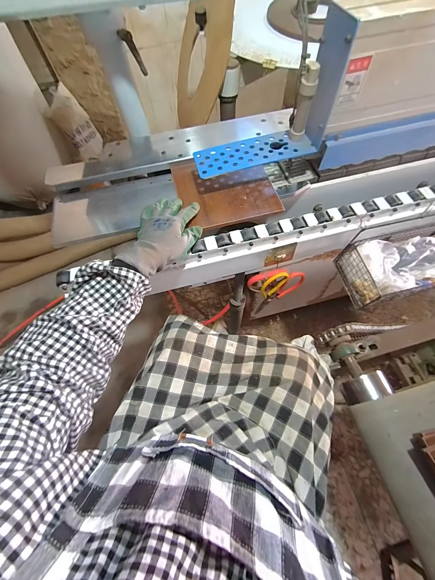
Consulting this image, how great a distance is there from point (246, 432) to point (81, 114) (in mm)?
1757

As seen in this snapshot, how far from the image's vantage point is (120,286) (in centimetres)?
35.5

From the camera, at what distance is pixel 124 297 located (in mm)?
345

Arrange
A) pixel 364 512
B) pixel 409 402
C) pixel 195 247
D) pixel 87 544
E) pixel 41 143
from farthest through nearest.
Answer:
pixel 41 143, pixel 364 512, pixel 409 402, pixel 195 247, pixel 87 544

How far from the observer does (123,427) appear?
1.577ft

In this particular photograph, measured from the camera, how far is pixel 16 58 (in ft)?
3.782

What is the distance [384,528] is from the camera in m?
0.986

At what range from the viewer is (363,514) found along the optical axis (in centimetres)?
101.6

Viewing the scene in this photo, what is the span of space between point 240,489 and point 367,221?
512mm

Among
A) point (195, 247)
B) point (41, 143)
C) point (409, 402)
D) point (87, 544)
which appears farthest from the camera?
point (41, 143)

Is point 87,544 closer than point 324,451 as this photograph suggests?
Yes

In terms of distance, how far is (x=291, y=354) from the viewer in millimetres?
549

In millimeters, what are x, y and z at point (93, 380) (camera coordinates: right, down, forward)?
(-165, 120, 337)

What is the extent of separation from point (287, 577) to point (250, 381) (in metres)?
0.352

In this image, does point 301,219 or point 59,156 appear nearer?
point 301,219

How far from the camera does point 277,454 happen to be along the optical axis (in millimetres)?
454

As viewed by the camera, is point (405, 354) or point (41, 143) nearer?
point (405, 354)

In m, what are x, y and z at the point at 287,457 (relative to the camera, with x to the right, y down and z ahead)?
(0.123, 0.295, 0.448)

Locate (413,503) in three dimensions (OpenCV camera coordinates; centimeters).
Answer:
(37.7, 41.2, 48.8)

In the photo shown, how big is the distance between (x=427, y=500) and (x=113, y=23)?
1.091 metres

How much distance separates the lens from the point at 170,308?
4.596 ft

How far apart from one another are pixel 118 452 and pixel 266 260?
16.18 inches

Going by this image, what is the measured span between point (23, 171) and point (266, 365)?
5.528ft
